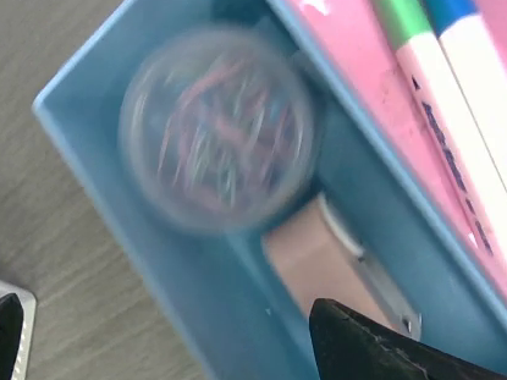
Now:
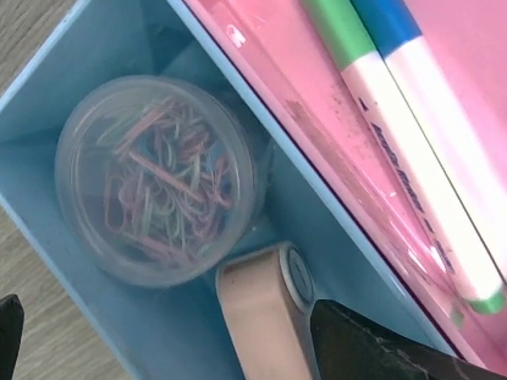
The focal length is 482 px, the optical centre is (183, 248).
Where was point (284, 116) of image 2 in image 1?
moved
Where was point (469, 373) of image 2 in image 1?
on the gripper
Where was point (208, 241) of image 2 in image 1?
moved
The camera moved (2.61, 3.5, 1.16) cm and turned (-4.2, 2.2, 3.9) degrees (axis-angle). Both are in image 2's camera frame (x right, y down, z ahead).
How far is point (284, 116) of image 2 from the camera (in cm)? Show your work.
Match in image 1: it moved, so can't triangulate
Estimated depth ≈ 10.5 cm
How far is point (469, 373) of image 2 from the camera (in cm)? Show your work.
Match in image 1: it moves with the camera, so can't triangulate
Estimated depth ≈ 8.7 cm
